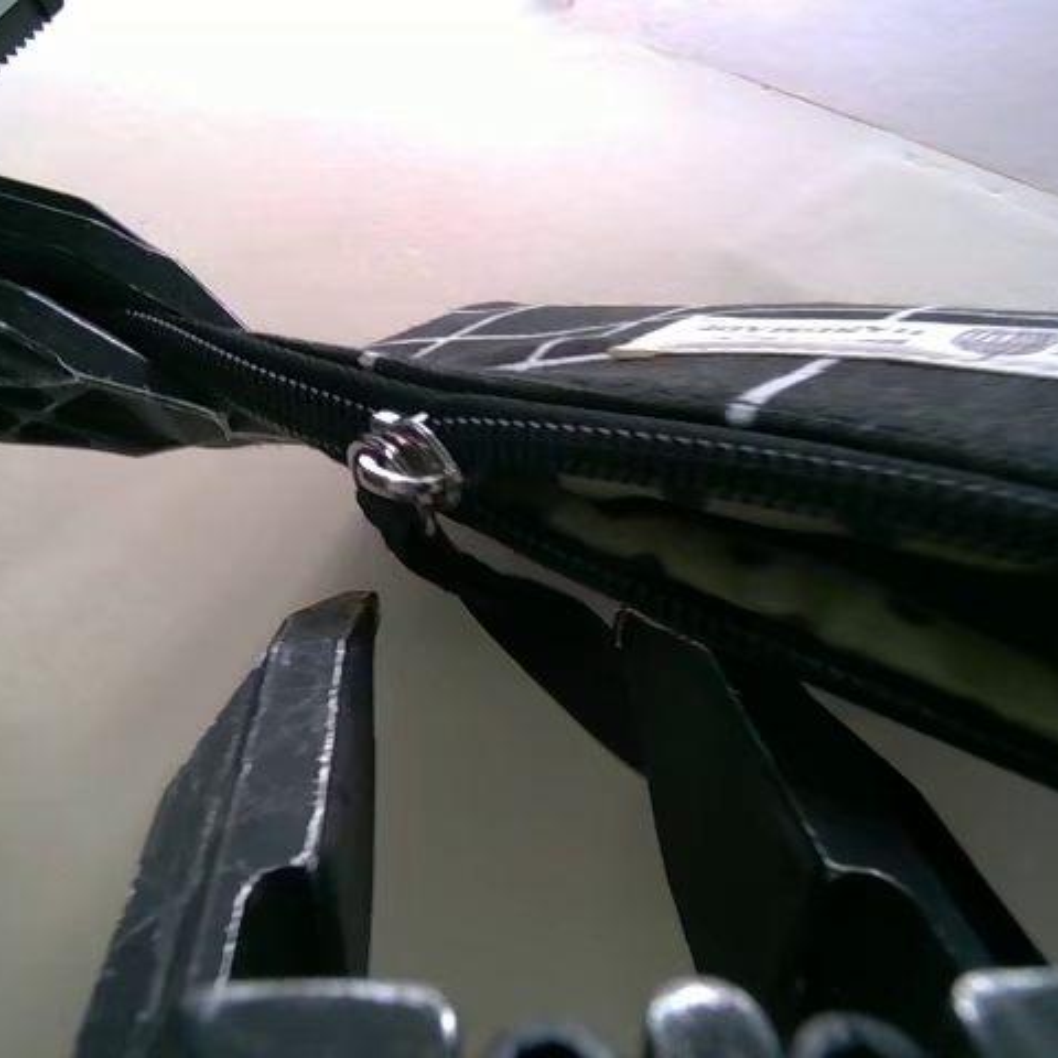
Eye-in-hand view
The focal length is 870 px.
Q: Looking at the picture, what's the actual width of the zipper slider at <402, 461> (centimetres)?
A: ~1.1 cm
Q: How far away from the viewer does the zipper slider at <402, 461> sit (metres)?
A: ~0.085 m
